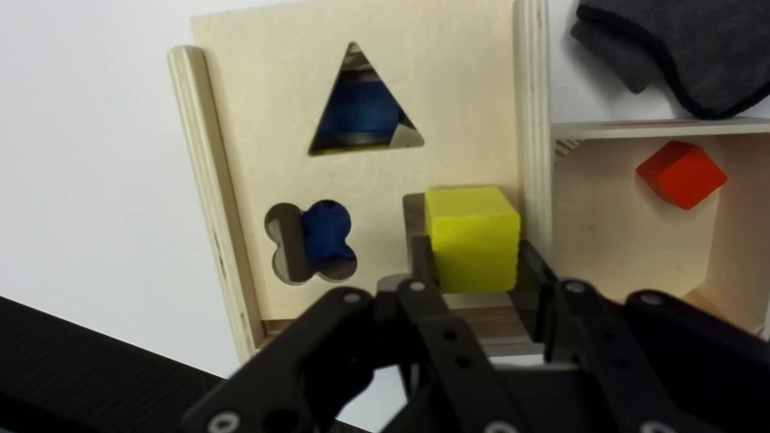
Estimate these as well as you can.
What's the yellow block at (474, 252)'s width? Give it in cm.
roughly 3 cm
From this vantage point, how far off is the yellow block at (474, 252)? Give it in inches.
It's 6 in away.
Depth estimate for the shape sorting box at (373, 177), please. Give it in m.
Roughly 0.18 m.
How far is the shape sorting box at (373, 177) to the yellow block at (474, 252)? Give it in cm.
~5 cm
